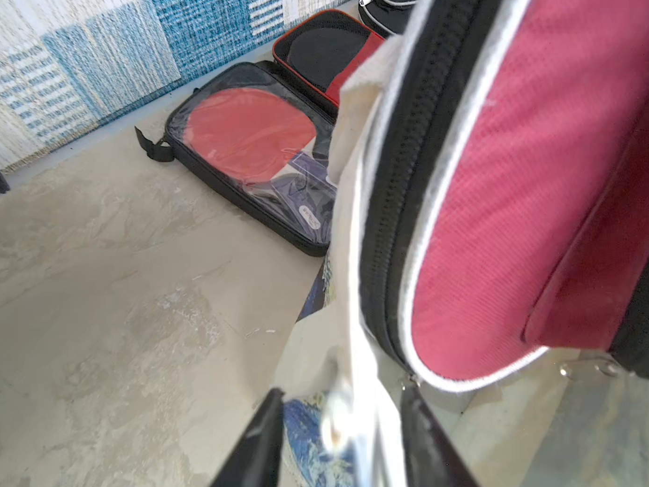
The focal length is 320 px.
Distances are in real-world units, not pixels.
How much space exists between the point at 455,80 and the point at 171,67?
517 mm

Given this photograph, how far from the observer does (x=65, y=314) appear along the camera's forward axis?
0.34 metres

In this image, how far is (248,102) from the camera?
0.42m

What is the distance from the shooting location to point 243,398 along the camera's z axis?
0.31 meters

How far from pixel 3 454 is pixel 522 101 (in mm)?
433

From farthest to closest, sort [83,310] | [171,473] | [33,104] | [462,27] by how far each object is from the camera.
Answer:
[33,104]
[83,310]
[171,473]
[462,27]

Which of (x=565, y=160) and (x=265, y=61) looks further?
(x=265, y=61)

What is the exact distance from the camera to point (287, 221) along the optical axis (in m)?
0.36

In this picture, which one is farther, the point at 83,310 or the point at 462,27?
the point at 83,310

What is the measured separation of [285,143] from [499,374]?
336 mm

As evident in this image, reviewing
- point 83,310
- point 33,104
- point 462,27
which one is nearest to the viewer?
point 462,27

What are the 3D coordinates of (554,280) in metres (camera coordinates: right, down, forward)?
(0.099, 0.015, 0.130)

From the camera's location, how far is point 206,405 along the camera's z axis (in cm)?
31.1

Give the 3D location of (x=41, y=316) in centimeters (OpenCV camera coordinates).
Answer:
(-27.8, 6.6, 33.6)

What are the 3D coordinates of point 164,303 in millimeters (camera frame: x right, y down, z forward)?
(-165, 57, 345)

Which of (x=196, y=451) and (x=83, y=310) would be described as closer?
(x=196, y=451)

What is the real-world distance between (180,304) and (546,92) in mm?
352

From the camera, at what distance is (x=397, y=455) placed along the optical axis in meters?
0.09

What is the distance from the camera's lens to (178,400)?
31.2 centimetres

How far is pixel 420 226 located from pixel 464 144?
0.91 inches

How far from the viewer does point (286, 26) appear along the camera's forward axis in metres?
0.55

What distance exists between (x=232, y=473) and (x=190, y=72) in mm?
549

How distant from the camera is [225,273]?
0.36m
